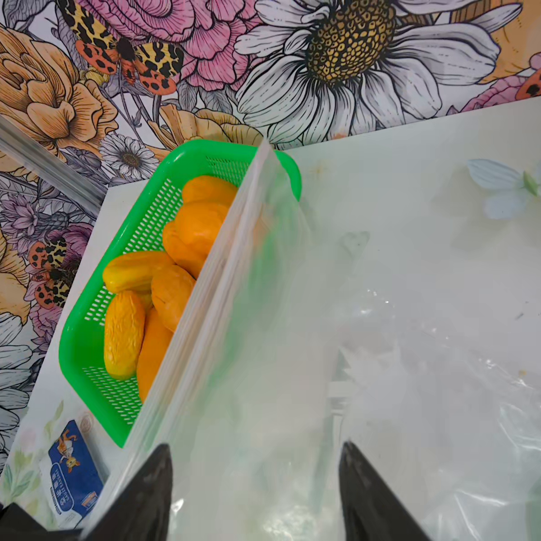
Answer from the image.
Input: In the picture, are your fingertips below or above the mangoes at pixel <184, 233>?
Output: Below.
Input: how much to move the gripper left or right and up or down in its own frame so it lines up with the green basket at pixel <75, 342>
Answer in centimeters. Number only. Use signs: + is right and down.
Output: (-26.4, 18.3)
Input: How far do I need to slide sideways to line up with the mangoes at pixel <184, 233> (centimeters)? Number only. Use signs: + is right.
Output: -9.4
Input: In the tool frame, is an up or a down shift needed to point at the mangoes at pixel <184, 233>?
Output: down
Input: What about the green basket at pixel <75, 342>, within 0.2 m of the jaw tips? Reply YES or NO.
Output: NO.
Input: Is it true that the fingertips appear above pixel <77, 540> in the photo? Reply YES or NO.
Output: YES.
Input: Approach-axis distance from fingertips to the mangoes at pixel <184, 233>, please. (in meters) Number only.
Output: 0.313
